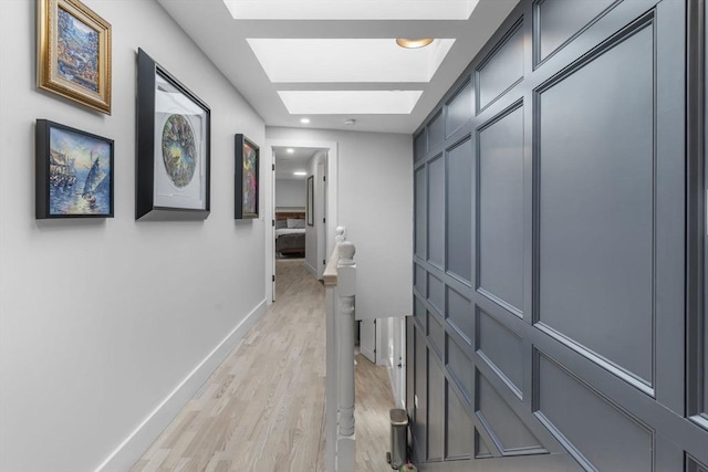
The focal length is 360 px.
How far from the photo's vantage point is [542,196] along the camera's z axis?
1.66 m

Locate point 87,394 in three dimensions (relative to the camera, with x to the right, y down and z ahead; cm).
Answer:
(-102, 60, 138)

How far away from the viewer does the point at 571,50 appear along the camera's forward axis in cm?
142

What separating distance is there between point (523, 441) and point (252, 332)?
2.46 meters

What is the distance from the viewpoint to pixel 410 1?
1.92 meters

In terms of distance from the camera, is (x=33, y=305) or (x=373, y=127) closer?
(x=33, y=305)

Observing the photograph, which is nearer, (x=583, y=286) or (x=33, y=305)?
(x=33, y=305)

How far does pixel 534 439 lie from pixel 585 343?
2.10 ft

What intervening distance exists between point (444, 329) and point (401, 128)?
8.19 ft

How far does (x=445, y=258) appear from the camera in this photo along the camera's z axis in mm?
3219

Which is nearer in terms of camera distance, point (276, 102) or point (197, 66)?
point (197, 66)

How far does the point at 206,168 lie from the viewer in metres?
2.36

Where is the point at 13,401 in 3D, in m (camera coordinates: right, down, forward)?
(-1.01, 0.49, 1.08)

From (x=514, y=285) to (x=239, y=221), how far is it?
229cm

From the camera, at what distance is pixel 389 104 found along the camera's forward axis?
3.88 meters

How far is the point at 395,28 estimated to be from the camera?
2.00 meters

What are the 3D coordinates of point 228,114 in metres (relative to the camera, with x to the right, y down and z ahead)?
(-1.00, -0.97, 2.88)

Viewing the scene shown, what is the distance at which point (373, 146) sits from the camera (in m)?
4.66

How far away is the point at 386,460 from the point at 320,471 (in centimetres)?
304

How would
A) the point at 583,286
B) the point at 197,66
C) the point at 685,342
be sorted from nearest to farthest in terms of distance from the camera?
the point at 685,342 < the point at 583,286 < the point at 197,66

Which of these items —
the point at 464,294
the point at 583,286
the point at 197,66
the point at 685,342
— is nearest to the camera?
the point at 685,342

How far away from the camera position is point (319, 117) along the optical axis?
3930 mm

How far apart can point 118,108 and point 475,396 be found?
2.55m
